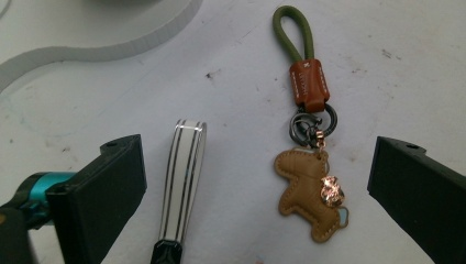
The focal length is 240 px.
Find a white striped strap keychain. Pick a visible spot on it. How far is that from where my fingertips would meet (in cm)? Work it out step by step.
Where the fingertips would meet: at (253, 147), depth ~ 11.4 cm
White striped strap keychain: at (182, 182), depth ~ 13.9 cm
Forward = object depth - fingertip depth = 13.9 - 11.4 = 2.5 cm
Right of the fingertips ~ -3.9 cm
Down from the fingertips ~ 2.2 cm
Total distance = sqrt(forward**2 + right**2 + down**2) = sqrt(2.5**2 + (-3.9)**2 + 2.2**2) = 5.1 cm
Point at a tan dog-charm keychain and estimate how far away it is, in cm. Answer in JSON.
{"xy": [310, 165], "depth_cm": 15.2}
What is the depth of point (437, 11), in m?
0.212
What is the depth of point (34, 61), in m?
0.186
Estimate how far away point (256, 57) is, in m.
0.193
